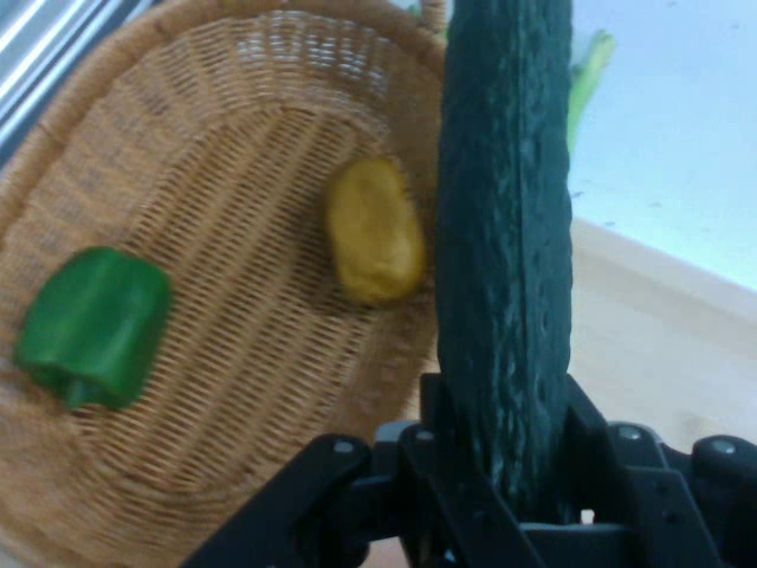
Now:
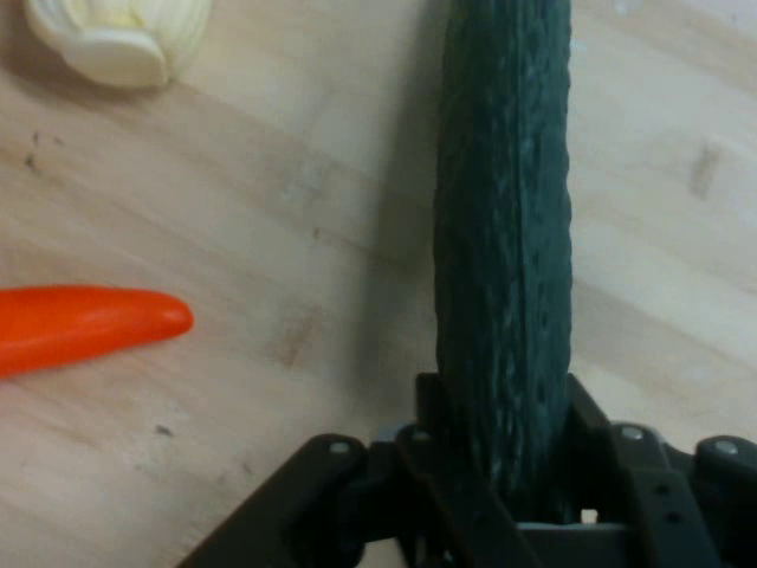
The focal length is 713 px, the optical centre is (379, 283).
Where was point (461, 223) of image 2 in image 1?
moved
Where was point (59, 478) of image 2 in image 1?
out of view
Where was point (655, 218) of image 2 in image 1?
out of view
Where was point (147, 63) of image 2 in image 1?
hidden
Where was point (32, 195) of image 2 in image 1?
hidden
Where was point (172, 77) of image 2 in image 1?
hidden
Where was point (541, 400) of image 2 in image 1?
moved
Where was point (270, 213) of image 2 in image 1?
hidden
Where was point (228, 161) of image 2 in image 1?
hidden
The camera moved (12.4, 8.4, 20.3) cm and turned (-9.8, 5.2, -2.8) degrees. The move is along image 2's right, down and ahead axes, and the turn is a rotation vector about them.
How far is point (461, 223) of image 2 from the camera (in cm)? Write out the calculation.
Same point in image 1: it moved, so can't triangulate
Estimated depth ≈ 15.8 cm
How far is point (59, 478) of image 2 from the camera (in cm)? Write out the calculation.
Same point in image 1: out of view, so can't triangulate
Estimated depth ≈ 21.3 cm
